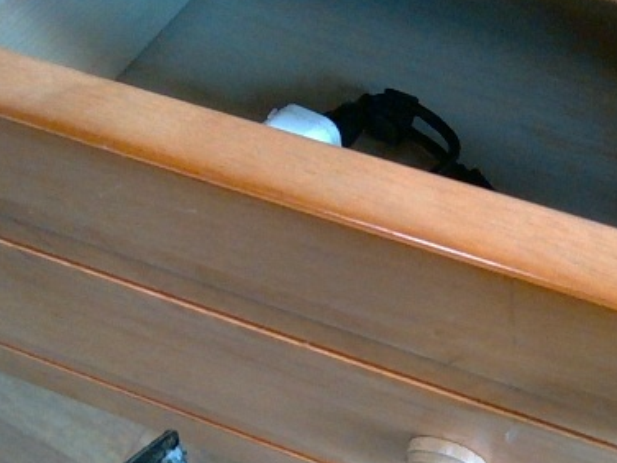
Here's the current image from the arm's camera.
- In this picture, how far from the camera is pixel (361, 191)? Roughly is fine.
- Approximately 9 centimetres
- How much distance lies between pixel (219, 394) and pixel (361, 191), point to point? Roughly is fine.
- Approximately 9 centimetres
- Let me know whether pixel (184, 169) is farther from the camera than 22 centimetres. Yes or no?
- No
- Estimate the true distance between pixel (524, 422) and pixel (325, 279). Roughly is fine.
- Approximately 4 centimetres
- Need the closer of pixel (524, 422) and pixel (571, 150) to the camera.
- Pixel (524, 422)
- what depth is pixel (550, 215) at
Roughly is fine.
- Approximately 8 centimetres
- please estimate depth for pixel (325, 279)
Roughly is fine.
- Approximately 10 centimetres
